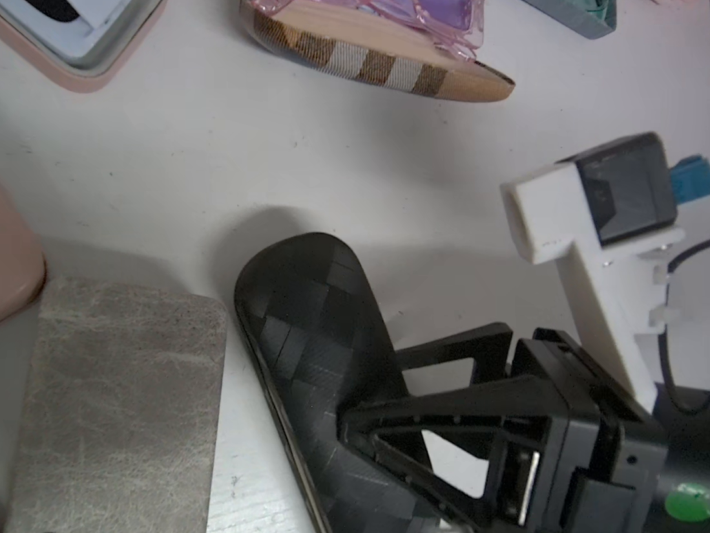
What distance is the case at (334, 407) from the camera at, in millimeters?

192mm

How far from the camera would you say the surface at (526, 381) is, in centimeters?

17.6cm

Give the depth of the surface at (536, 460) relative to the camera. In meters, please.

0.157m

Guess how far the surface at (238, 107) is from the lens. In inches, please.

8.3in

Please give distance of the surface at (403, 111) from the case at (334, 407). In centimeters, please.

17.1cm

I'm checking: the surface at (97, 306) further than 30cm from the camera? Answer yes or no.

no

